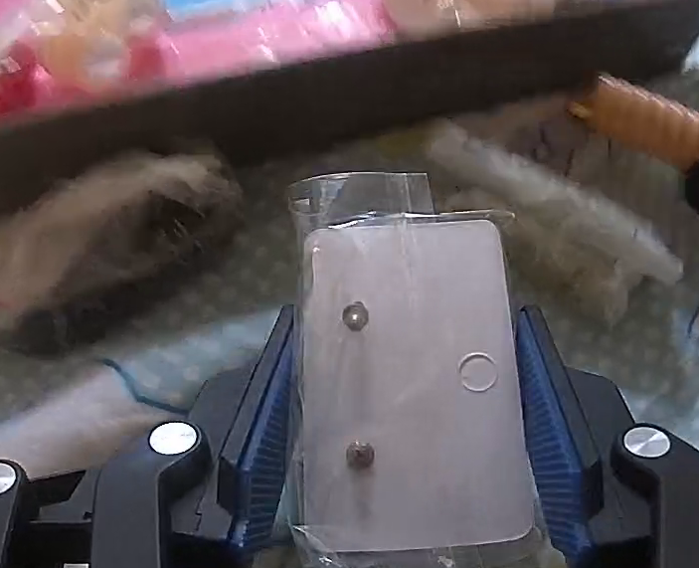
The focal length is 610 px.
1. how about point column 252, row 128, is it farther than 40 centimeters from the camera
no
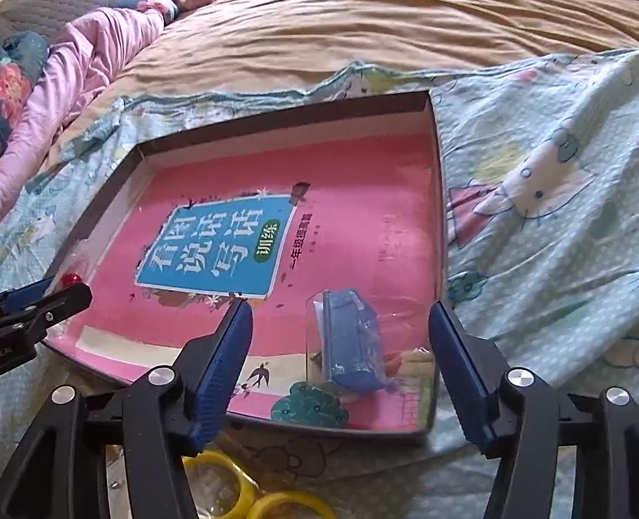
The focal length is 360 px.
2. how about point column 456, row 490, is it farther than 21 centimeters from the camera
no
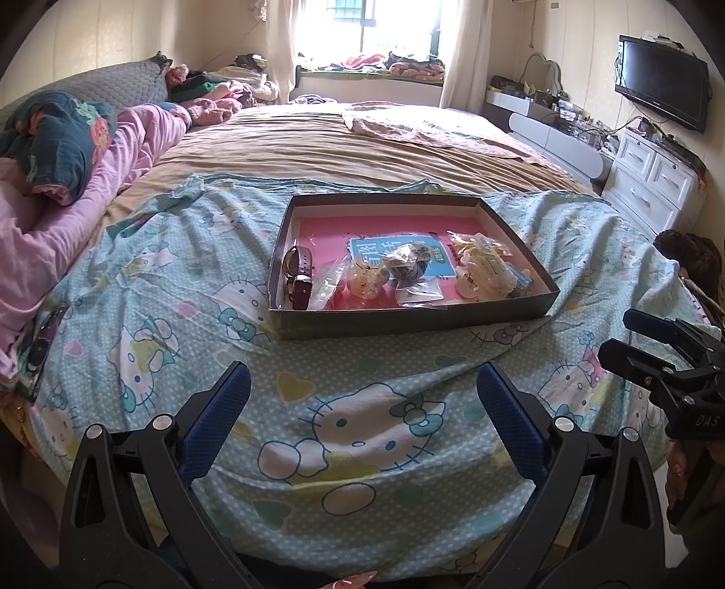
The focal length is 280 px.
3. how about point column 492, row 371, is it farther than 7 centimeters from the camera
yes
